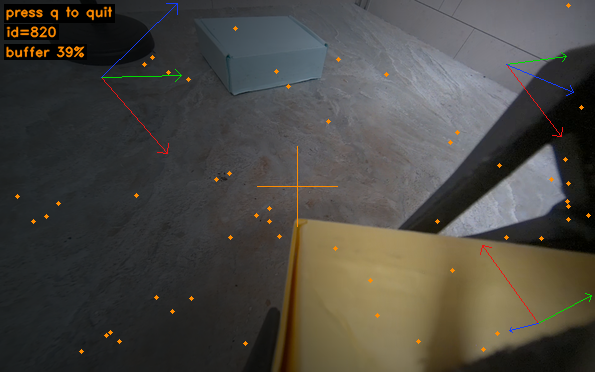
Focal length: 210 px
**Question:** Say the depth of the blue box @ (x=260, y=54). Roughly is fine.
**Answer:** 25 centimeters

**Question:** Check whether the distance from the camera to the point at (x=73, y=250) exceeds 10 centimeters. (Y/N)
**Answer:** Y

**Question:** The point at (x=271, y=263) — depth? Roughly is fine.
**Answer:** 16 centimeters

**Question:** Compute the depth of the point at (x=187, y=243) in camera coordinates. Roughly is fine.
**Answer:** 16 centimeters

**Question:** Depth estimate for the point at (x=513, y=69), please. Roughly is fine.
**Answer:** 45 centimeters

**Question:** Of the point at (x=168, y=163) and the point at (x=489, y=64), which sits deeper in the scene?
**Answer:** the point at (x=489, y=64)

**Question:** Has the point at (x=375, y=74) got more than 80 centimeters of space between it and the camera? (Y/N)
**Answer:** N

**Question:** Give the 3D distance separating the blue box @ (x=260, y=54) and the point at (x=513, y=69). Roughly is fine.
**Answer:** 57 centimeters

